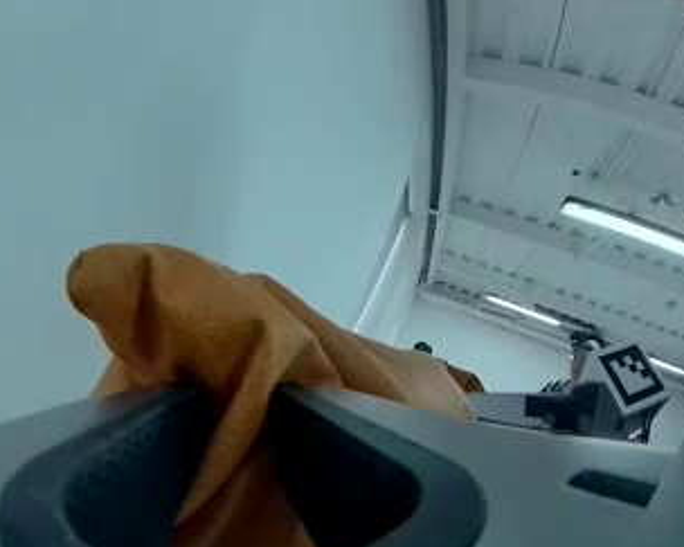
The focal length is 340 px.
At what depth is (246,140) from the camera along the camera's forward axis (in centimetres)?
53.9

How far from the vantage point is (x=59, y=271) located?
0.298 metres

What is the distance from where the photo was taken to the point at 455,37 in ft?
5.122

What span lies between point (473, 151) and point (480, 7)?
1.316m

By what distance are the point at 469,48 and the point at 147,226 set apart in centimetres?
218.4

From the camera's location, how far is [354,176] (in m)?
1.153

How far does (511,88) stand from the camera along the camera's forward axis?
5.928 feet

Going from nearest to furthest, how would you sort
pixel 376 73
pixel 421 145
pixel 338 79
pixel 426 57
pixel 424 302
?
pixel 338 79 → pixel 376 73 → pixel 426 57 → pixel 421 145 → pixel 424 302

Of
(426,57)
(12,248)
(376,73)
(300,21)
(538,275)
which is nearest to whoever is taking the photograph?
(12,248)

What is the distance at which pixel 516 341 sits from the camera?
515.5 centimetres

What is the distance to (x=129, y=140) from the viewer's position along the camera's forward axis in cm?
32.5

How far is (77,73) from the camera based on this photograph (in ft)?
0.759

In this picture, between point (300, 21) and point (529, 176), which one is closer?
point (300, 21)

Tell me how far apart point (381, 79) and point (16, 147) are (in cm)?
117.4

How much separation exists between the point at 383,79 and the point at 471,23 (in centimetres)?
103.9

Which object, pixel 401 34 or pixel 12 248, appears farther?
pixel 401 34

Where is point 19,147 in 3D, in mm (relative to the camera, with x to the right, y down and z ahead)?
(-296, -113, 206)

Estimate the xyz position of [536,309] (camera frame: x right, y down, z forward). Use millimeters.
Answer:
(2726, 543, 4832)

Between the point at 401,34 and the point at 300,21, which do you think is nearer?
the point at 300,21

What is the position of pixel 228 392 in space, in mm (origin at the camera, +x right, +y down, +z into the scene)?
(-32, 37, 97)

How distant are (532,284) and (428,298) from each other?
153.4 centimetres

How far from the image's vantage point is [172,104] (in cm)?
36.5

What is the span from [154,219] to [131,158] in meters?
0.099
